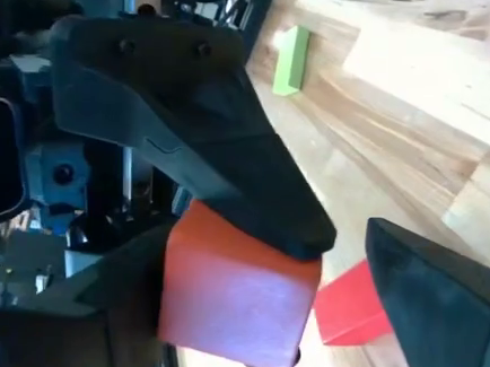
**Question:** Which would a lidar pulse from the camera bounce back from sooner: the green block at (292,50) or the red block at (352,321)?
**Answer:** The red block.

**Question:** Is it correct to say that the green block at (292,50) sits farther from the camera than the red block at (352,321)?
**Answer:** Yes.

